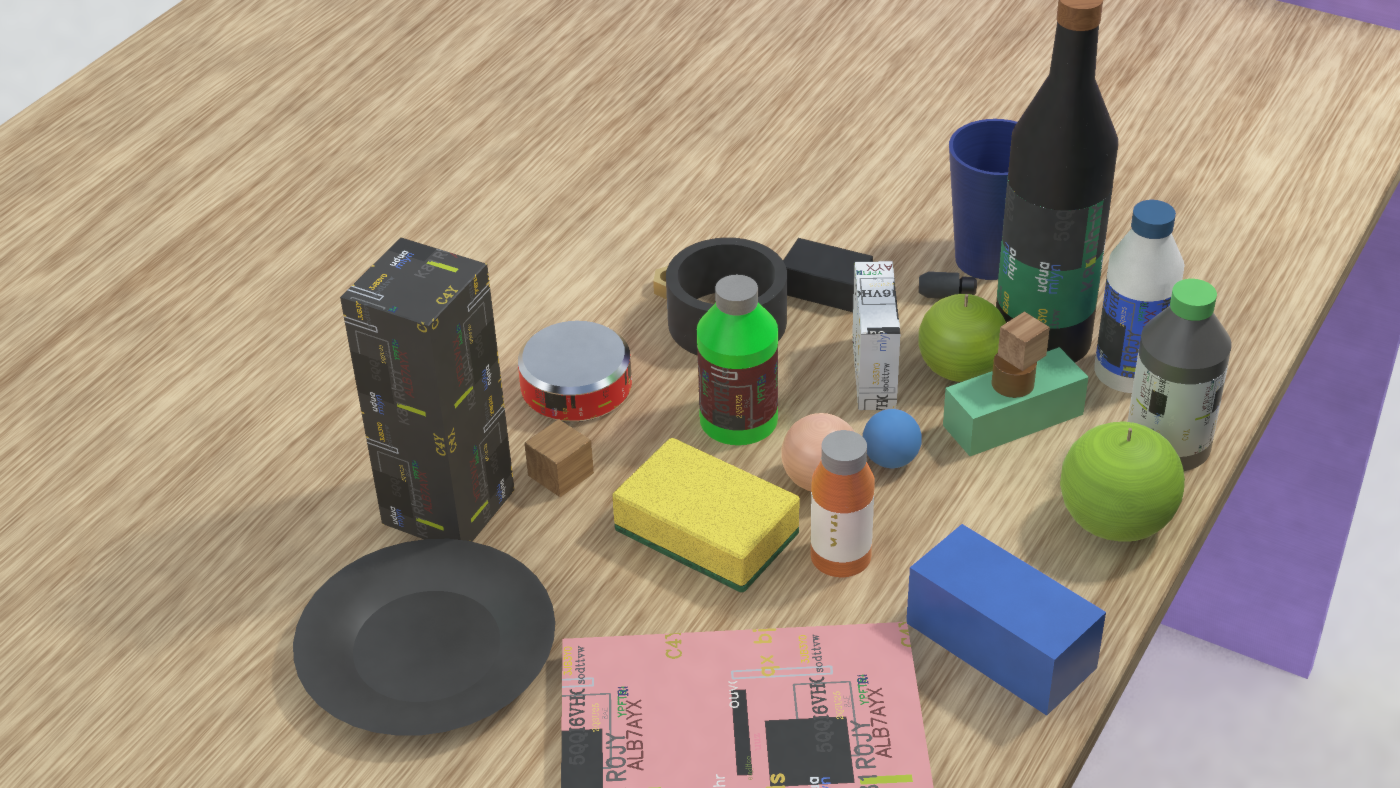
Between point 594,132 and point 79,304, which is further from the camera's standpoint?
point 594,132

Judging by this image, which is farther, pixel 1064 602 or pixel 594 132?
pixel 594 132

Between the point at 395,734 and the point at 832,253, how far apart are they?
1.829 feet

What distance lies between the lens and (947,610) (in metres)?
1.30

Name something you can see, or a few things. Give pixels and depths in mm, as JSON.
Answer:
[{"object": "bottle", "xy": [1136, 290], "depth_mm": 1450}, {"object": "ball", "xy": [892, 438], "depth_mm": 1430}]

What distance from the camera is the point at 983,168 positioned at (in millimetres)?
1617

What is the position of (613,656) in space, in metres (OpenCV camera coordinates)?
(-0.057, 0.172, 1.312)

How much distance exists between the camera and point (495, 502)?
1428 mm

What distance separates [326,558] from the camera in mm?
1405

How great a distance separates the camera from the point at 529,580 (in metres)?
1.36

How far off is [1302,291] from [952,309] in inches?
12.19

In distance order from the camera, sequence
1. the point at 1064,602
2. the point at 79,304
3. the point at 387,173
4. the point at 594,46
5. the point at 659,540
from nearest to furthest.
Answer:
1. the point at 1064,602
2. the point at 659,540
3. the point at 79,304
4. the point at 387,173
5. the point at 594,46

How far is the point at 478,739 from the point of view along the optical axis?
1.28 m

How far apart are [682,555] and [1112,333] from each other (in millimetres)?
369

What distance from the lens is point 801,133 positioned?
1783 mm

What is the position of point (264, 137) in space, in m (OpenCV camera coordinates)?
(-0.391, -0.230, 1.800)

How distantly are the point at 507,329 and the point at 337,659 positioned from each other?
0.36 metres

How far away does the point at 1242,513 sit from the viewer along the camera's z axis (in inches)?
92.24
